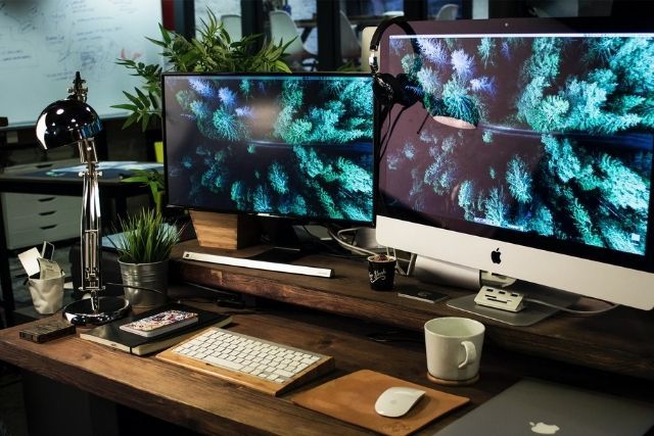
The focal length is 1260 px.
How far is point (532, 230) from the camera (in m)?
2.000
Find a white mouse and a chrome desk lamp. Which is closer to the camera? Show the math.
White mouse: at (398, 400), depth ≈ 188.6 cm
Chrome desk lamp: at (83, 135), depth ≈ 228.3 cm
Comparison: 188.6 < 228.3
Closer: white mouse
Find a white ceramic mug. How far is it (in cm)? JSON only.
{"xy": [454, 348], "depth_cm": 195.8}
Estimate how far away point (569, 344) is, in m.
1.916
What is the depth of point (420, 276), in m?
2.237
